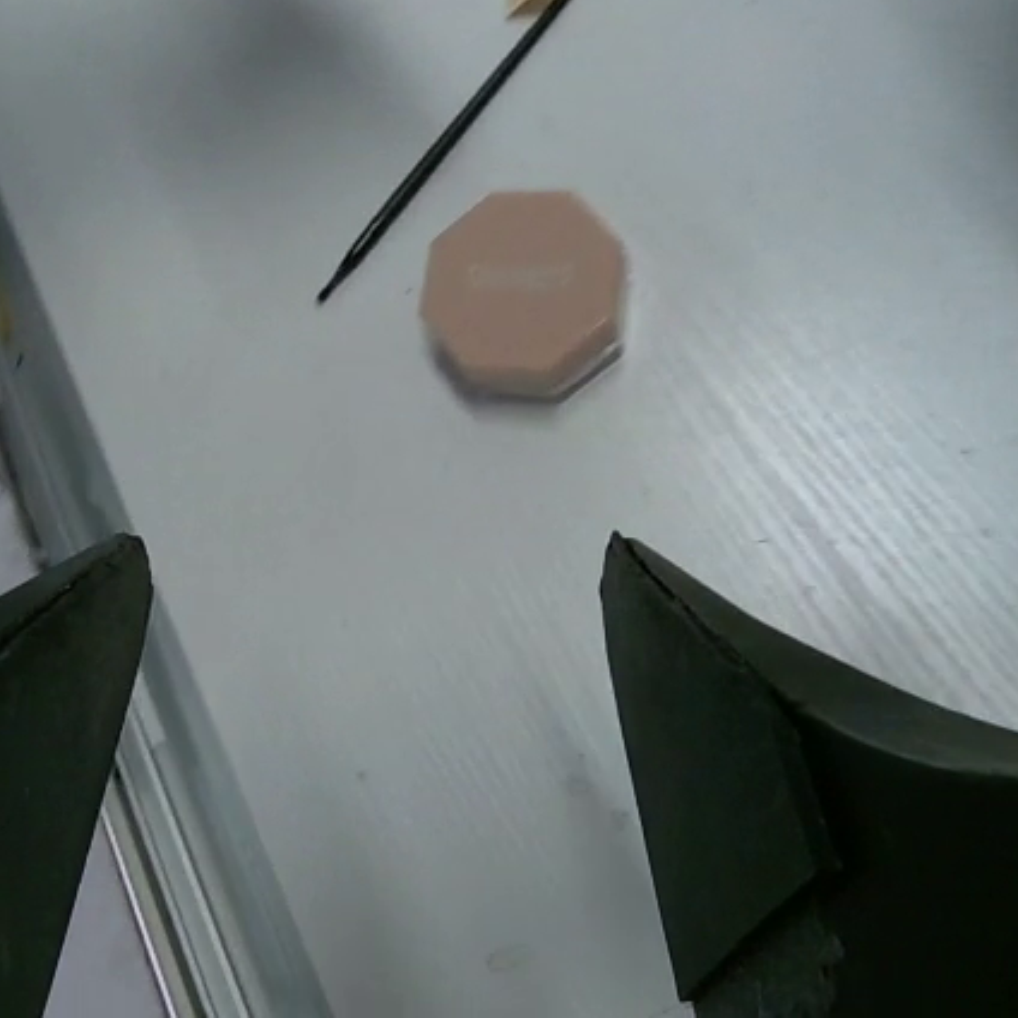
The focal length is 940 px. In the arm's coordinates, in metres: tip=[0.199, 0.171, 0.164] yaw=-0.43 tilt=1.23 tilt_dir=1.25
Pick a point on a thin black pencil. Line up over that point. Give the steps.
Thin black pencil: pixel (486, 94)
Where the gripper would land: (542, 665)
Offset right in the image ≈ -0.013 m
Offset up in the image ≈ 0.211 m
Image right, in the arm's axes = (cos(yaw), sin(yaw)) = (cos(-0.43), sin(-0.43)) = (0.909, -0.417)
Image up, in the arm's axes = (-sin(yaw), cos(yaw)) = (0.417, 0.909)
Move = offset right × image right + offset up × image up = -0.013 × (0.909, -0.417) + 0.211 × (0.417, 0.909) = (0.076, 0.197) m
Target = tip + move = (0.199, 0.171) + (0.076, 0.197) = (0.275, 0.368) m
Distance to move = √(0.076² + 0.197²) = 0.211 m
Lined up before moving (within 0.02 m)? 0.211 ≥ 0.02, so no
